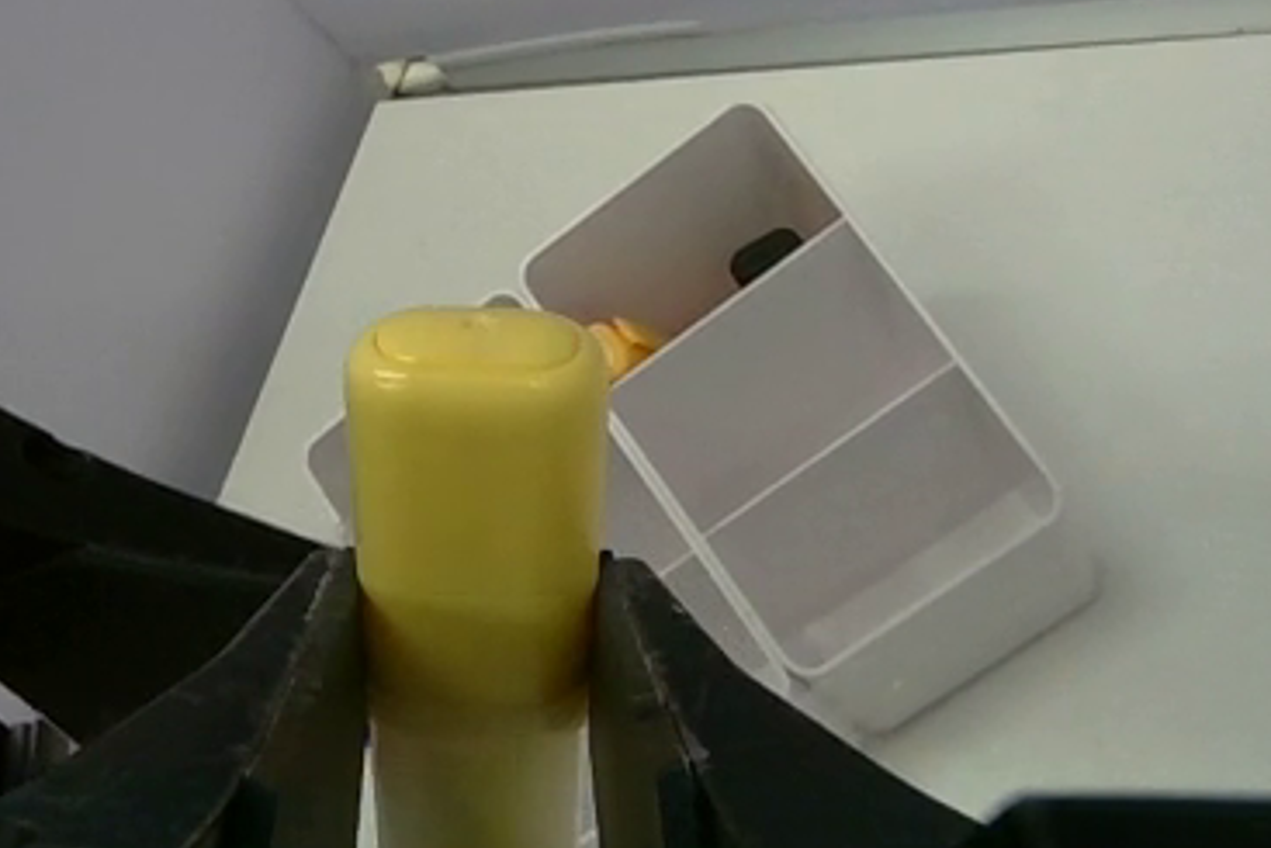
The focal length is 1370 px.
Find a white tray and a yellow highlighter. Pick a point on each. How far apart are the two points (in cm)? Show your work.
White tray: pixel (822, 486), depth: about 42.0 cm
Yellow highlighter: pixel (476, 403), depth: about 11.8 cm
Offset across the image: about 11.0 cm
Depth offset = 42.0 - 11.8 = 30.2 cm
Total distance = sqrt(offset across the image^2 + depth offset^2) = sqrt(11.0^2 + 30.2^2) = 32.1 cm
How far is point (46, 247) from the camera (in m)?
0.64
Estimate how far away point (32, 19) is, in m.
0.62
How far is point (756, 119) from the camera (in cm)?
43.5
